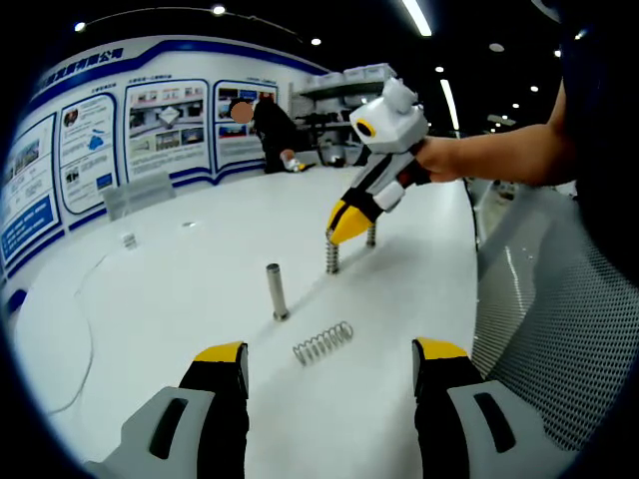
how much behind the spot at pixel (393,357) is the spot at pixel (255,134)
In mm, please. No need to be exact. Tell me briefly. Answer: 2122mm, approximately.
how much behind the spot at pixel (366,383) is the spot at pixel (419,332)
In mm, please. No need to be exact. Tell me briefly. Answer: 41mm, approximately.
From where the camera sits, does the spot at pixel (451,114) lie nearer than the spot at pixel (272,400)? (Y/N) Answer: N
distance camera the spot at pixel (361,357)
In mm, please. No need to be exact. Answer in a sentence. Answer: The depth is 155mm.
